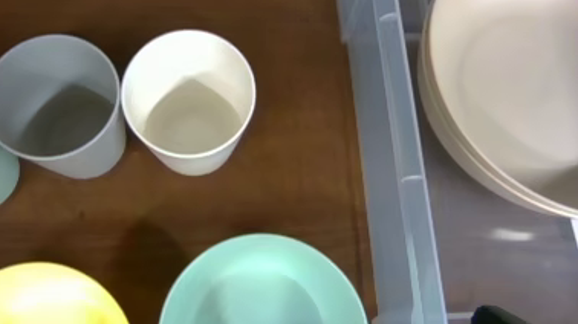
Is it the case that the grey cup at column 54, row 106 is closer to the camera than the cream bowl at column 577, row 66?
Yep
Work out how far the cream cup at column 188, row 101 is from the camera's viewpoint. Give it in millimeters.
~353 millimeters
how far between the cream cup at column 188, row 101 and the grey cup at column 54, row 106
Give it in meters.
~0.093 meters
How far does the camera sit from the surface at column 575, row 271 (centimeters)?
~36.3 centimeters
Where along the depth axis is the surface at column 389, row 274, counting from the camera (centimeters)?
~30.5 centimeters
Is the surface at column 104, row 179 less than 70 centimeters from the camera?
Yep
